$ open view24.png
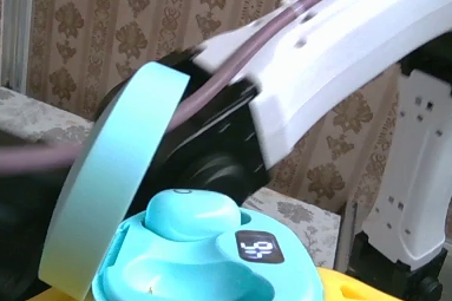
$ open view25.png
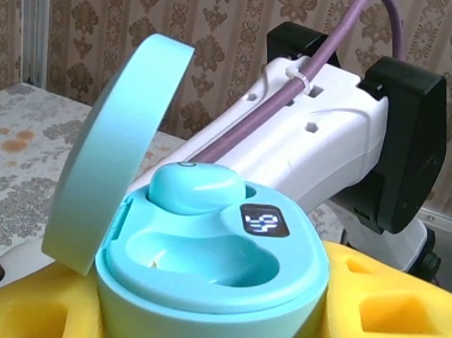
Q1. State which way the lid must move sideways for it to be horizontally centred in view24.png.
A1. right

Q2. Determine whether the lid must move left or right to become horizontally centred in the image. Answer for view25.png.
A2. right

